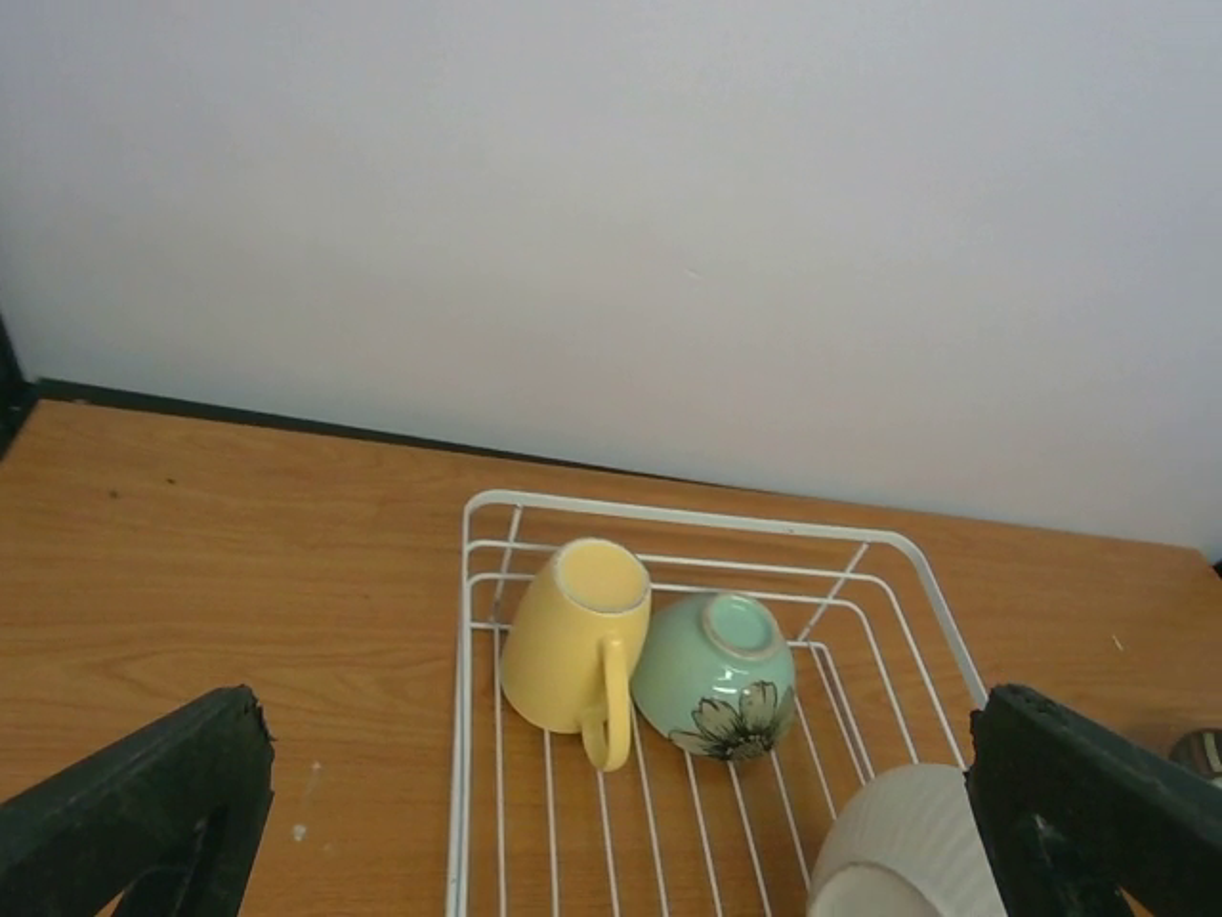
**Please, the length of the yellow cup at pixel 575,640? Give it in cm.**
Probably 11.9 cm.

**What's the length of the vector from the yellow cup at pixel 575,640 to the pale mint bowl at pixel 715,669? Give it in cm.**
The distance is about 10.5 cm.

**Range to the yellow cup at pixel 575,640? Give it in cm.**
About 40.7 cm from the camera.

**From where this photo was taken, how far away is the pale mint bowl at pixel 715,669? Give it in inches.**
It's 18.2 in away.

